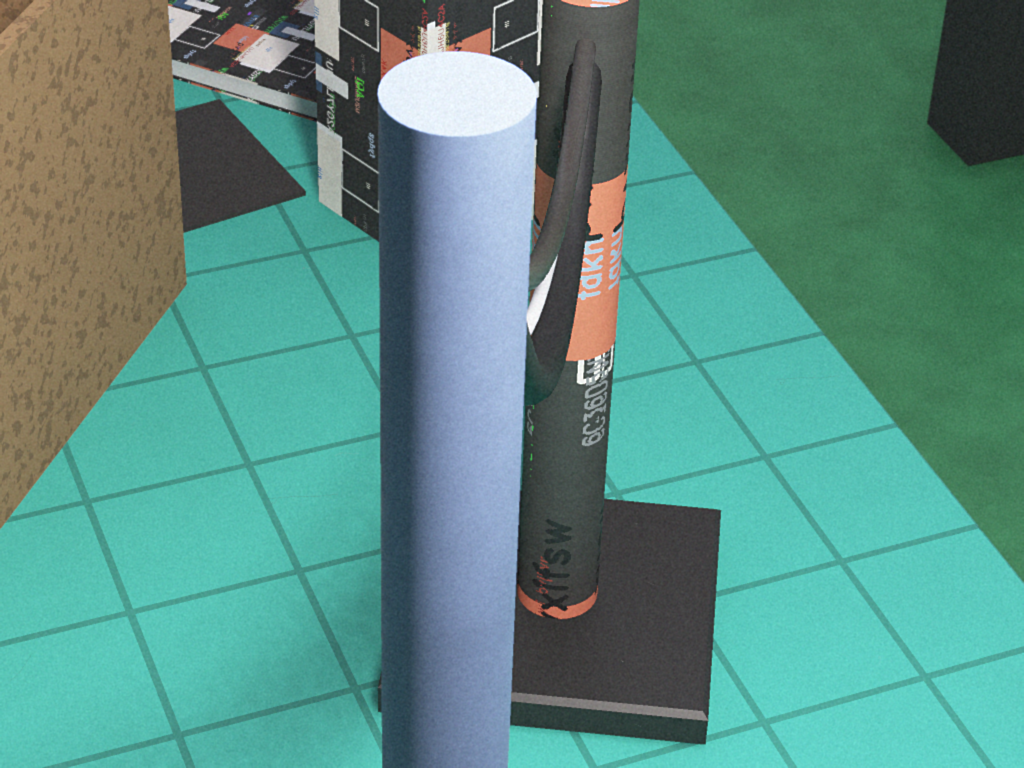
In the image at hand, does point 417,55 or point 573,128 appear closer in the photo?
point 573,128

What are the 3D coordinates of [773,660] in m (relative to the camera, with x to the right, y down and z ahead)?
(0.087, 0.092, 0.805)

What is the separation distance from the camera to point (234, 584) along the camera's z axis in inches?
32.50

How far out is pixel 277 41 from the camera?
3.552 feet

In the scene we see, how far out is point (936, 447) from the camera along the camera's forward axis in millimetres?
1891

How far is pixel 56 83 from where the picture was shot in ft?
2.65

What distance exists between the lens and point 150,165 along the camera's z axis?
89.7 cm

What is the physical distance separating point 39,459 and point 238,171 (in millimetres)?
200

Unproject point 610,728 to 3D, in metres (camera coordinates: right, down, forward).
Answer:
(0.031, 0.109, 0.772)

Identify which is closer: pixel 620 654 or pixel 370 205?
pixel 620 654

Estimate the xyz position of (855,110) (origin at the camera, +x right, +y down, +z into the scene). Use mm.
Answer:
(321, -256, 2271)

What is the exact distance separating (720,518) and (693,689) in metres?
0.09

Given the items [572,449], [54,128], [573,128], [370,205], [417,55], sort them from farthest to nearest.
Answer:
[370,205] > [417,55] > [54,128] > [572,449] > [573,128]

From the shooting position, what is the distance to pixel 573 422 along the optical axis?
0.74m

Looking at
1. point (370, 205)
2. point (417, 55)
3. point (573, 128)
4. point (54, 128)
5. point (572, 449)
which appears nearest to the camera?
point (573, 128)

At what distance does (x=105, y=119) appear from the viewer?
2.789ft

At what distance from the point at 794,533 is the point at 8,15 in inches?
13.59

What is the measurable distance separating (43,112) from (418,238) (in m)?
0.50

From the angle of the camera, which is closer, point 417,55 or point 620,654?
point 620,654

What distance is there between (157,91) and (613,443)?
0.21 metres

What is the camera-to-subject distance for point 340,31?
94.0 cm

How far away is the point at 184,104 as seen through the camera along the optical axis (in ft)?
3.48

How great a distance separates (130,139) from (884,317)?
4.038 feet
